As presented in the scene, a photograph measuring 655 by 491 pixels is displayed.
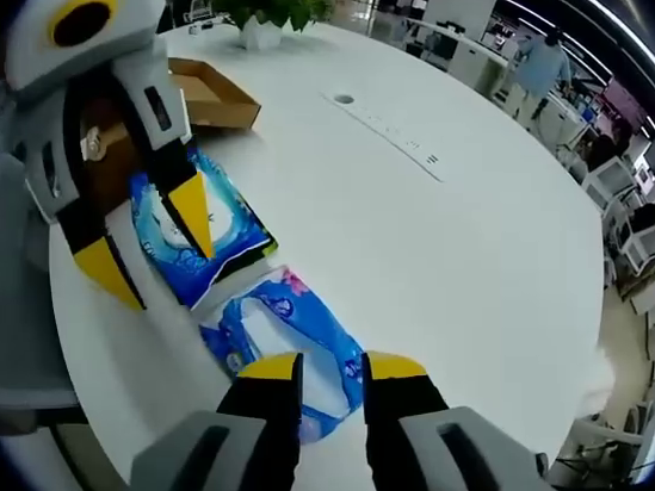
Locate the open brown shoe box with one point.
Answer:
(217, 98)

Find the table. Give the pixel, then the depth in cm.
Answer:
[450, 224], 30.5 cm

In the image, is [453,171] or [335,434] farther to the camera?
[453,171]

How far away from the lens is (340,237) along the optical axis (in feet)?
0.90

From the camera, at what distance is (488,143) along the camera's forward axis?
446 mm

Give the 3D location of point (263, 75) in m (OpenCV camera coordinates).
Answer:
(-0.150, -0.391, 0.471)

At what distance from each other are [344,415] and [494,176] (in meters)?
0.46

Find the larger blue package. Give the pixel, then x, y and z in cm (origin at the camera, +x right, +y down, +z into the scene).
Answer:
(183, 269), at (-13.0, 2.2, 20.0)

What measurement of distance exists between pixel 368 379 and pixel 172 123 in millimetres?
144

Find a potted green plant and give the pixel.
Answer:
(265, 4)

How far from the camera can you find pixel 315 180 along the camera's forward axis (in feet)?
1.02

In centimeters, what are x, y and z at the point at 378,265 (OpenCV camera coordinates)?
(5.4, 2.1, 26.2)

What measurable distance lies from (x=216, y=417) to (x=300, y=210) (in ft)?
0.81

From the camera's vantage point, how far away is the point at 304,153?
1.108 ft

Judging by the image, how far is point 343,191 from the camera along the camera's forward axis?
1.010 feet

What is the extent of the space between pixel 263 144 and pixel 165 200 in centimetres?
26.1

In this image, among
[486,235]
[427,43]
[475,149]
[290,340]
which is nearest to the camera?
[290,340]

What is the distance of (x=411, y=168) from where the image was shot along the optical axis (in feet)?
1.15

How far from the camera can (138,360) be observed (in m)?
0.18

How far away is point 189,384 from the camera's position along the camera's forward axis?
17.8 centimetres

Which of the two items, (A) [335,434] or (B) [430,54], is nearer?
(A) [335,434]
